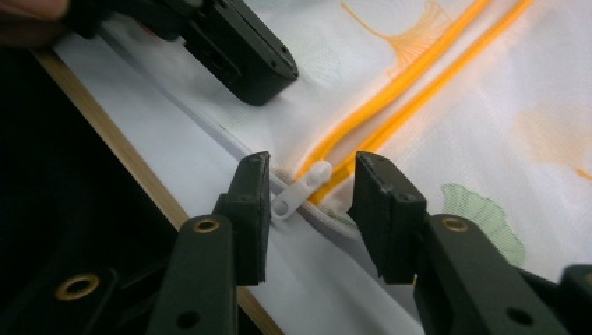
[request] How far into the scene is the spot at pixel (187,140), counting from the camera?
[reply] 12.5 centimetres
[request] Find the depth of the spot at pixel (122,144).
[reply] 12.8 centimetres
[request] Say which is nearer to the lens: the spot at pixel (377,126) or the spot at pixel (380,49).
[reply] the spot at pixel (377,126)
